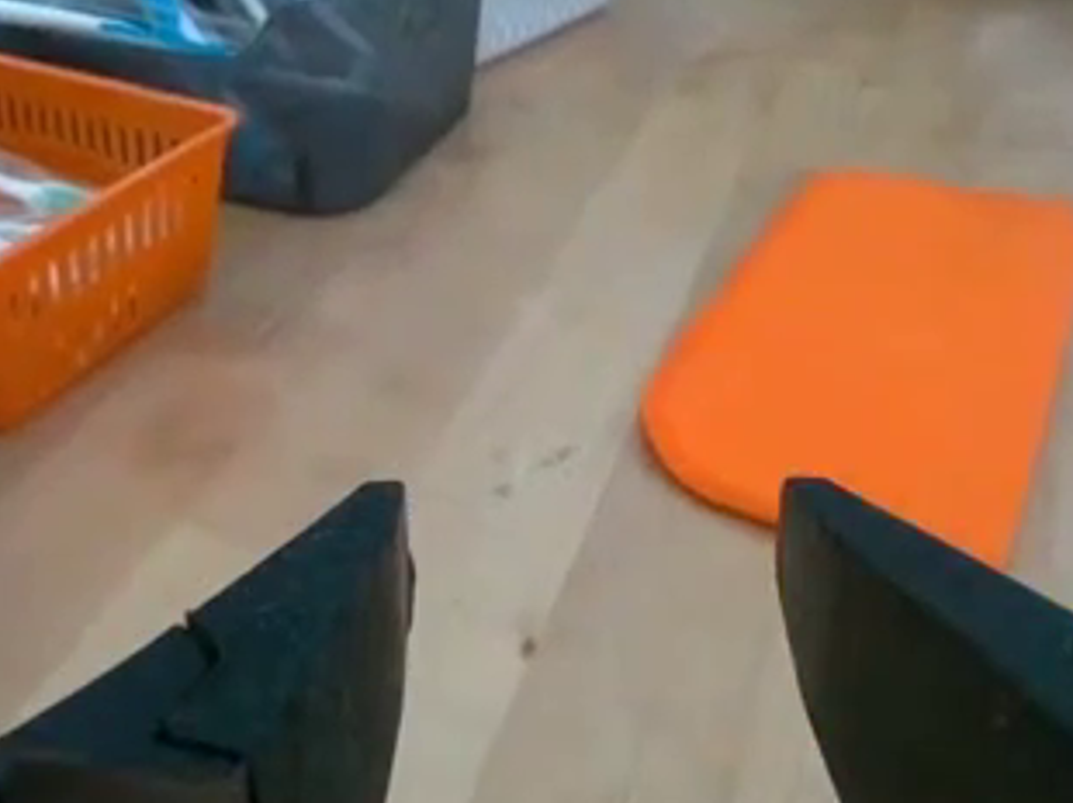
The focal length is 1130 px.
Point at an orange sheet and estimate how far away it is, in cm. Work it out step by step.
Pixel: (884, 340)
Edge pixels: (690, 323), (1054, 387)
Size in the image = √((1054 − 690)² + (387 − 323)²) = 370 px
Physical size ≈ 10.2 cm
Depth = focal length × physical size / size in the image = 1130 × 10.2 / 370 = 31.2 cm
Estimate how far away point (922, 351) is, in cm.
32.4
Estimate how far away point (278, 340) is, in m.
0.34
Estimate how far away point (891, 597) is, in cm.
8.2
